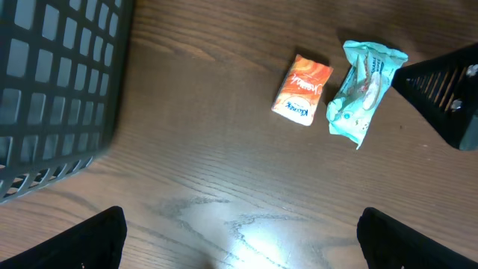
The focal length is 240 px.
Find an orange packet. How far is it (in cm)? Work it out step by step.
Position in the image: (297, 98)
Opposite edges: (290, 119), (313, 61)
Size in pixels = √((313 - 290)² + (119 - 61)²) = 62 px
True size ≈ 7.3 cm
Depth = focal length · true size / size in pixels = 240 · 7.3 / 62 = 28.3 cm
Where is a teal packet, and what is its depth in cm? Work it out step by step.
Position in the image: (376, 60)
Opposite edges: (331, 133), (379, 44)
Size in pixels = √((379 - 331)² + (133 - 44)²) = 101 px
True size ≈ 11.7 cm
Depth = focal length · true size / size in pixels = 240 · 11.7 / 101 = 27.8 cm
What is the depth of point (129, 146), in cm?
34.4
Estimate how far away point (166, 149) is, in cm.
33.8
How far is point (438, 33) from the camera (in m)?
0.301
